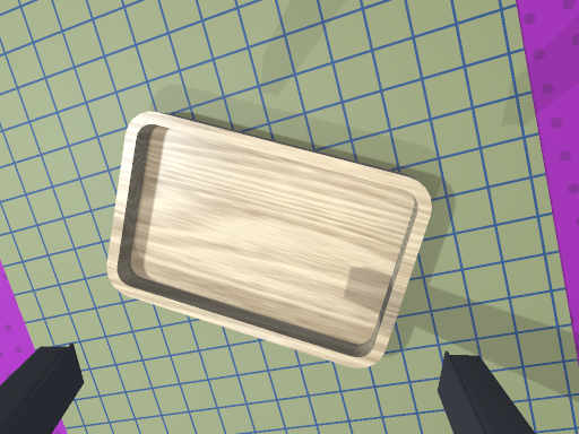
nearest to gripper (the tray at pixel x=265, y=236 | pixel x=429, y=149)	tray
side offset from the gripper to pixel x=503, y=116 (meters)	0.089 right
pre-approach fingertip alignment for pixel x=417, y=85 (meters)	0.056 right, 0.057 up
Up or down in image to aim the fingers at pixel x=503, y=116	up
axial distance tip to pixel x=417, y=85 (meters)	0.094
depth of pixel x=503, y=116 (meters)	0.158
